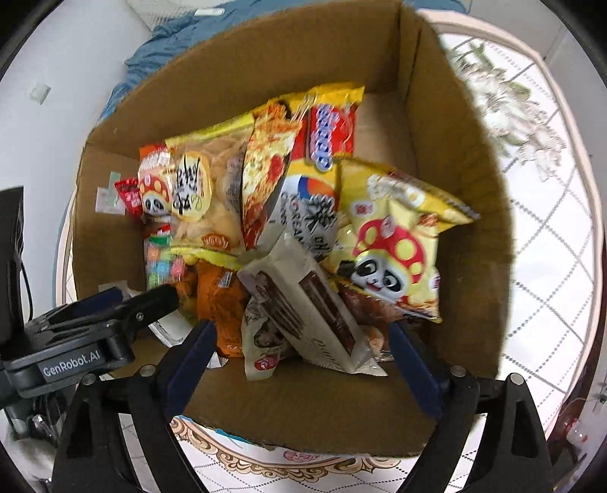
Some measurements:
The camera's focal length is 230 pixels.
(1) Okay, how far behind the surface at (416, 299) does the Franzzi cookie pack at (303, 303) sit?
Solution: 0.023 m
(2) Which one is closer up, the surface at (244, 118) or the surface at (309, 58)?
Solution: the surface at (309, 58)
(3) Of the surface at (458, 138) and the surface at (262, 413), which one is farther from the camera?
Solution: the surface at (262, 413)
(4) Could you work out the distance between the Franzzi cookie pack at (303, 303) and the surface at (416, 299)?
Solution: 0.074 m
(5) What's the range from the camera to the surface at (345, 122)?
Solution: 0.175 m
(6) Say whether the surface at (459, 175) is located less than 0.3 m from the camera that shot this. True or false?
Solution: true
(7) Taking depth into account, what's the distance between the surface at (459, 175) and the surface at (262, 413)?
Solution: 0.210 m
